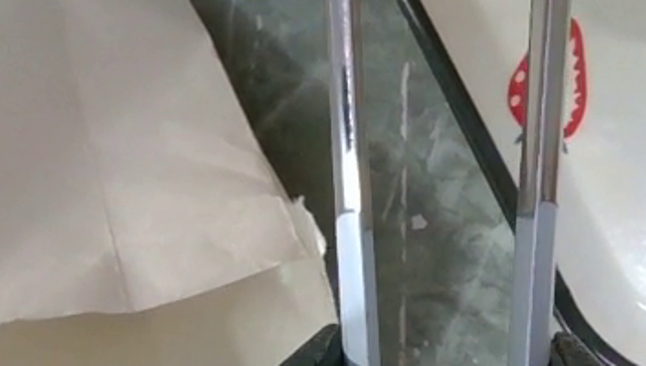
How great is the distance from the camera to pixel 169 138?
0.321 meters

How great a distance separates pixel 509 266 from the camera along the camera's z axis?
0.286 m

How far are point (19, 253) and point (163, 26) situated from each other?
5.39 inches

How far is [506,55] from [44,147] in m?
0.166

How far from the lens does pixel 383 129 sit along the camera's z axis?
1.080 ft

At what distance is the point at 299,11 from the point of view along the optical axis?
361 millimetres

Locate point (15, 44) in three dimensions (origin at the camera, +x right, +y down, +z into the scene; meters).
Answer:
(-0.114, -0.052, 0.337)

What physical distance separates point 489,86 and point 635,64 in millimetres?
54

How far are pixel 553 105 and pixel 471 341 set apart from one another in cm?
19.8

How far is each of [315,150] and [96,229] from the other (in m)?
0.116

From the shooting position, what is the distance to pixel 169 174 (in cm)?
30.7

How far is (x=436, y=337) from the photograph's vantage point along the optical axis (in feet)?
1.078

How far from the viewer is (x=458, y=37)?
27.2cm

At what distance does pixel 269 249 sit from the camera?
0.287 m

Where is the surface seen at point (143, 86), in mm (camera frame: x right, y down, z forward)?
(-69, -37, 340)

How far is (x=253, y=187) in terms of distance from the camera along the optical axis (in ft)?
0.997

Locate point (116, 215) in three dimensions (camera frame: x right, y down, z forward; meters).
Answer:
(-0.069, 0.012, 0.291)
